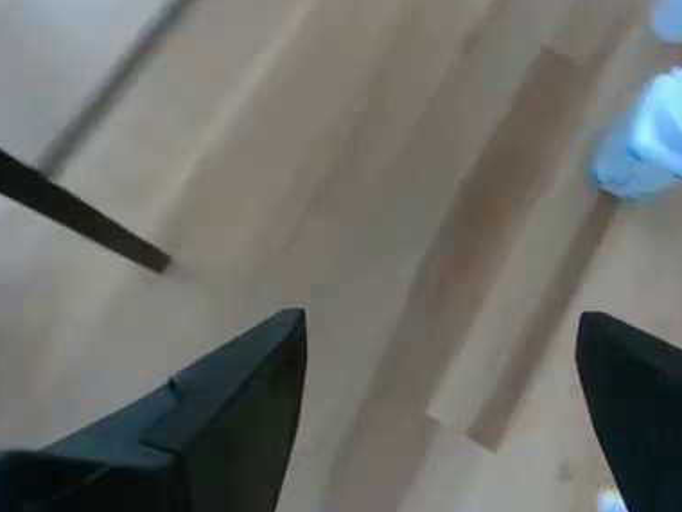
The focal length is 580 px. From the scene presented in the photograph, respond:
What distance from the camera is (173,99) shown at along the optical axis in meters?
0.343

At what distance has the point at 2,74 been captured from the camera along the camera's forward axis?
0.613ft

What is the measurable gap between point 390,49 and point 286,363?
11.61 inches

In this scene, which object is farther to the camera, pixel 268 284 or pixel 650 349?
pixel 268 284

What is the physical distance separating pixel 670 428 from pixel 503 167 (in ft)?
0.908

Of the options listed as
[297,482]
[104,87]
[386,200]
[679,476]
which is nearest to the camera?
[679,476]

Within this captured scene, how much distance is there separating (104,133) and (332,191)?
0.434ft

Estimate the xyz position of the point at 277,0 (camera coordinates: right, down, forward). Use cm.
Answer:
(-3.8, -15.5, 35.4)

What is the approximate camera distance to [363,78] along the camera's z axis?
34.5 cm

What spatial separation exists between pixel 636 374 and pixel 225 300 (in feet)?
0.870

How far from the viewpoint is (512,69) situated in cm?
34.6

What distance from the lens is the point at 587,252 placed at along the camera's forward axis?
12.86 inches

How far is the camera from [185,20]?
1.154 feet

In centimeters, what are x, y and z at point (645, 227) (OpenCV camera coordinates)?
(18.1, -1.7, 32.9)

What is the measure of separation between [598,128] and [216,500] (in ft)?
1.104

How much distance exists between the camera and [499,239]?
32.9 centimetres

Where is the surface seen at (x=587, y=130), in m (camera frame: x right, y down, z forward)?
(0.151, -0.077, 0.339)

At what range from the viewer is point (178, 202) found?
1.095 ft

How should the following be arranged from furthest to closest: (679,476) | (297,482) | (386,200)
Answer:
(386,200) → (297,482) → (679,476)

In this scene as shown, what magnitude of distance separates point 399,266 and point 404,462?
10.5 cm

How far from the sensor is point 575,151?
33.7 cm

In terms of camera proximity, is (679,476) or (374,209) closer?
(679,476)
